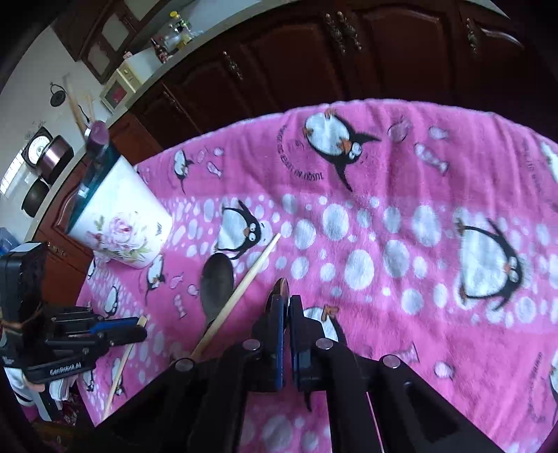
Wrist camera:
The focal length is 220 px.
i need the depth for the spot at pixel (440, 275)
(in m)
0.097 m from the camera.
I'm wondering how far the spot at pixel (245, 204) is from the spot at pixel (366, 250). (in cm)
Around 10.8 cm, point to point.
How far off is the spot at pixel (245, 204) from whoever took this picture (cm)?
Close to 18.2 cm.
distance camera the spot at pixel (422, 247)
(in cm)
10.7 cm or so.
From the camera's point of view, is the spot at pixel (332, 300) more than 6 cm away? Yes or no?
yes
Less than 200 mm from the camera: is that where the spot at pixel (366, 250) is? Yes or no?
yes
